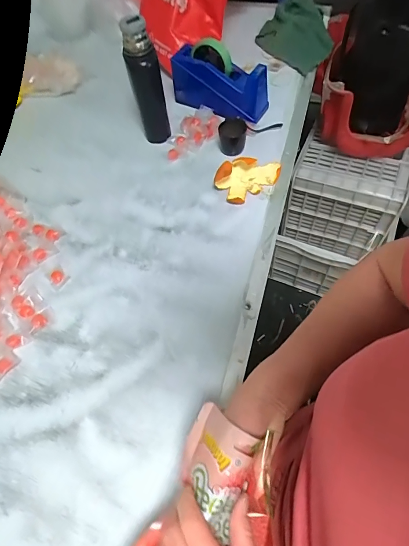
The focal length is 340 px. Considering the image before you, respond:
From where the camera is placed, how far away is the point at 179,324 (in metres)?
0.503

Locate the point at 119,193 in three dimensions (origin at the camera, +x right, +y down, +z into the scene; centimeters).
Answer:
(-16.5, -15.5, 65.8)

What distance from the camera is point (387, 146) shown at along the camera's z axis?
75.2cm

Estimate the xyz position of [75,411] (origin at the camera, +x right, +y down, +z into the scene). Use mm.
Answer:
(-174, 186, 455)

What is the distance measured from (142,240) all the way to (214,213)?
134 millimetres

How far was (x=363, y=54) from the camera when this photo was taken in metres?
0.742

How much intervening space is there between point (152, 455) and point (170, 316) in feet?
0.609

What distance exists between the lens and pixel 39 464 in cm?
42.6

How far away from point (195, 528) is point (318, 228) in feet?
2.718

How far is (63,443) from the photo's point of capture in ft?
1.437

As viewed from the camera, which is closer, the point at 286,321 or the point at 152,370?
the point at 152,370

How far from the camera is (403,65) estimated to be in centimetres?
73.7

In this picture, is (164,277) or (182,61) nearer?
(164,277)

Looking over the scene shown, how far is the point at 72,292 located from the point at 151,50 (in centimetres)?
42.6

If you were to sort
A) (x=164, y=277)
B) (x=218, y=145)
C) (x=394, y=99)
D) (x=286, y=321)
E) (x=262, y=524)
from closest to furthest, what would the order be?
(x=262, y=524) → (x=164, y=277) → (x=218, y=145) → (x=394, y=99) → (x=286, y=321)

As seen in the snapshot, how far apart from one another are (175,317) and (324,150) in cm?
63.0

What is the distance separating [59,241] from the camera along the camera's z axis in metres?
0.597

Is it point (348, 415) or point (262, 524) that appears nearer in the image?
point (348, 415)

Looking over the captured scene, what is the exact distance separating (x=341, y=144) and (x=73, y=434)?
0.790 m

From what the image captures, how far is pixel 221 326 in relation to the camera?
0.497 metres

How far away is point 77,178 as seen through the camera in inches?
27.09

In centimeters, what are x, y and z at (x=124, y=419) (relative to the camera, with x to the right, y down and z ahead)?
(-10.5, 19.3, 44.5)

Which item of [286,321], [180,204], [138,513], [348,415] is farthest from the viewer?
[286,321]
